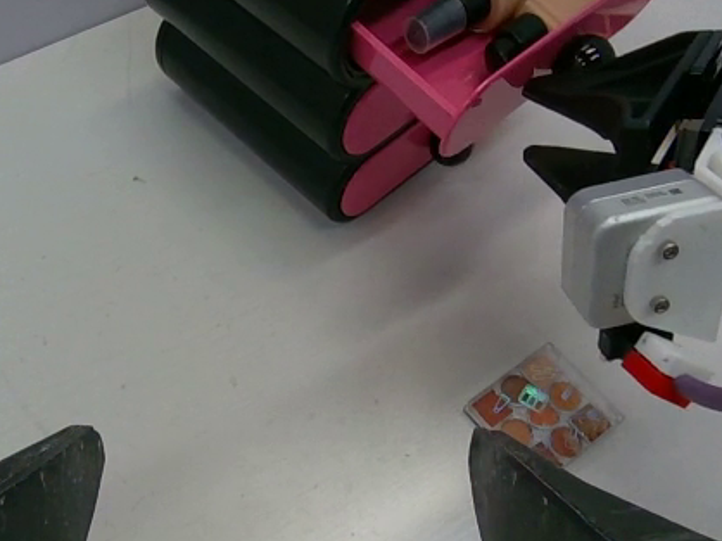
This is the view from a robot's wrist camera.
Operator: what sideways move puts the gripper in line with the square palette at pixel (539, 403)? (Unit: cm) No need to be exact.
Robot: right: 15 centimetres
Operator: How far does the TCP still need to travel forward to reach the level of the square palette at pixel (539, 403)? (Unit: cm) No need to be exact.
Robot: 16 centimetres
